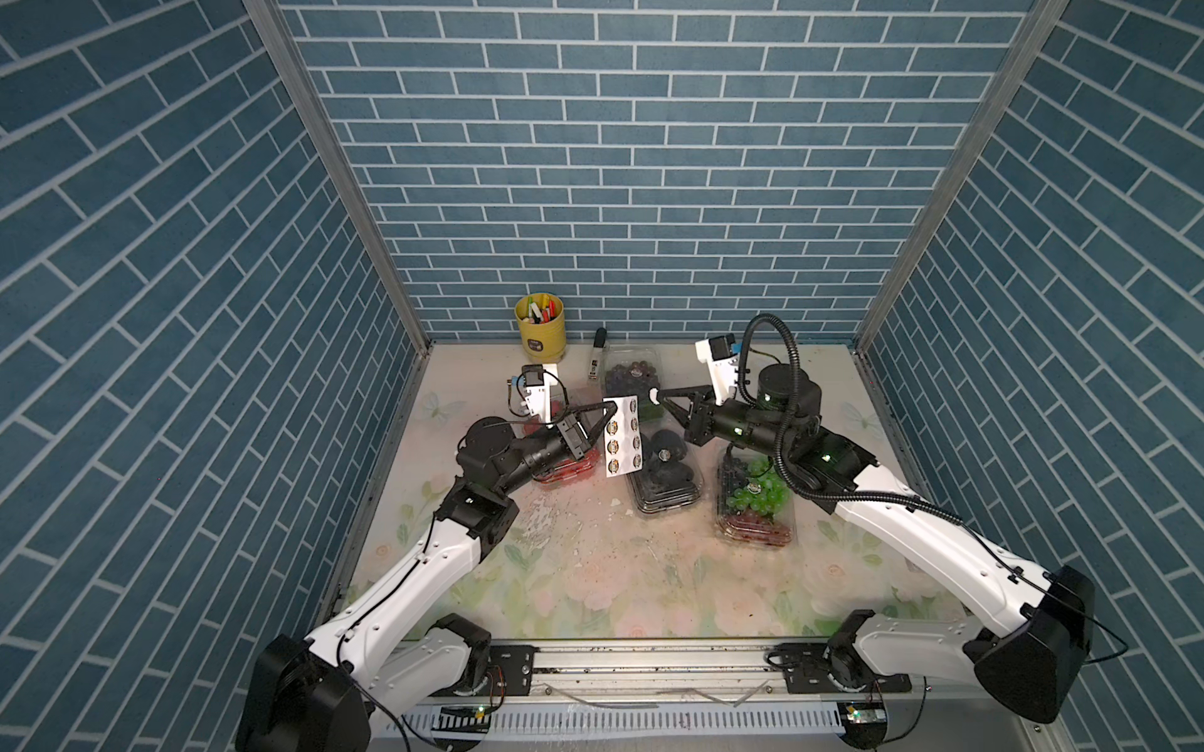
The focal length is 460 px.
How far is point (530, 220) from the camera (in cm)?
99.9
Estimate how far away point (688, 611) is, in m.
0.82
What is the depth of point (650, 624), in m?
0.80
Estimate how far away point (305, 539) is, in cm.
81.2
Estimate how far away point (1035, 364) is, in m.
0.75
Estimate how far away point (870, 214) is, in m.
1.00
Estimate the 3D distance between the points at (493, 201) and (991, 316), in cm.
98.5
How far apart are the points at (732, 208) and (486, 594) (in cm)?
90.3
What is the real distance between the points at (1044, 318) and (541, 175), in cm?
91.0
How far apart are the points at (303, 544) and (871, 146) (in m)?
1.28
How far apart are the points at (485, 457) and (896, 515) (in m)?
0.45
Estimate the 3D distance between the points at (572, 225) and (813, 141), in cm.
50.4
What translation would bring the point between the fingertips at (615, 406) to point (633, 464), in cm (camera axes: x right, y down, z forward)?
2.8, 9.3, 3.2
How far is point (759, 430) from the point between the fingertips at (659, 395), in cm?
16.6
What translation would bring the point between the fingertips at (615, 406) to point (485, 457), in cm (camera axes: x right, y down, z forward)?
-14.9, 5.2, -15.1
